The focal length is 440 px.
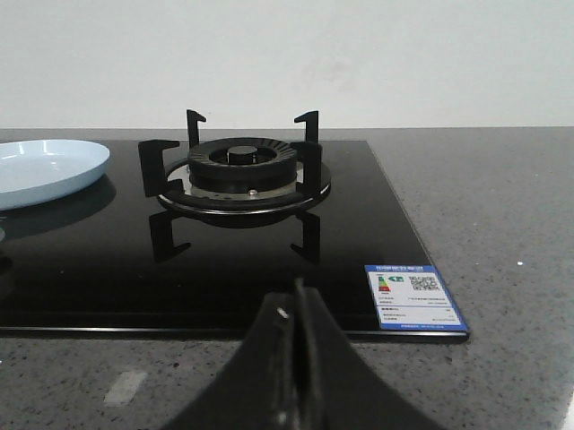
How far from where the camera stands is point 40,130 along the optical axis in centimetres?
71.1

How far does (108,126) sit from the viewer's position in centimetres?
72.9

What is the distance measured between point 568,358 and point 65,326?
0.873 feet

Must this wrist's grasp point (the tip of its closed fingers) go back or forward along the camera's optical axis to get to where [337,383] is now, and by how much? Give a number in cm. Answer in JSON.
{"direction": "back", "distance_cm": 4.4}

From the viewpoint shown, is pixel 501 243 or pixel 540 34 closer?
pixel 501 243

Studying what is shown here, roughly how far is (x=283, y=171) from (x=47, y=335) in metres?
0.240

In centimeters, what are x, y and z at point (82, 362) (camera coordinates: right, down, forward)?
(-10.3, 8.0, 22.7)

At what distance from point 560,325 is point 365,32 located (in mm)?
522

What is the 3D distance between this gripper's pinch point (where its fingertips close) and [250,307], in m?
0.146

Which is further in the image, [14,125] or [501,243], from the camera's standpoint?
[14,125]

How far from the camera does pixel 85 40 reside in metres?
0.674

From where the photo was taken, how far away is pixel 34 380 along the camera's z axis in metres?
0.215

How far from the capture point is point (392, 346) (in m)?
0.236

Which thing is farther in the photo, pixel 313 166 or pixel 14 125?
pixel 14 125

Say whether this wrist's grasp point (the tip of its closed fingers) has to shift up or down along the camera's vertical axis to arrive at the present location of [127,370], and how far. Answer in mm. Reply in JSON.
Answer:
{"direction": "down", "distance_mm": 51}

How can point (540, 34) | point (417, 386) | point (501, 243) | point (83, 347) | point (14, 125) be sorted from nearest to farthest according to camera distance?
point (417, 386) → point (83, 347) → point (501, 243) → point (540, 34) → point (14, 125)

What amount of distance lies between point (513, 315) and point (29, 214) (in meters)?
0.379

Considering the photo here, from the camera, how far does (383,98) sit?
70.0 cm

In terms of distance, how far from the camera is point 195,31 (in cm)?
66.5

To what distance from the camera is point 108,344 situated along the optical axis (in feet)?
0.783

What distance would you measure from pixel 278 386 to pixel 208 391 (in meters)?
0.011

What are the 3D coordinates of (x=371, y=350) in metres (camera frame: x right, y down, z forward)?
(0.046, 0.077, 0.233)

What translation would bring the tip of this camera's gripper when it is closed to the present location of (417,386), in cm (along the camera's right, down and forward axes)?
(6.0, 5.4, 9.4)

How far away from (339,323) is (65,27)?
646mm

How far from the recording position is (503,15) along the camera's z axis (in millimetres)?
644

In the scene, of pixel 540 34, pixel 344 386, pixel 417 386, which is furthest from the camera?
pixel 540 34

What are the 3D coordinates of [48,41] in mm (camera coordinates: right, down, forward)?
(-357, -248, 676)
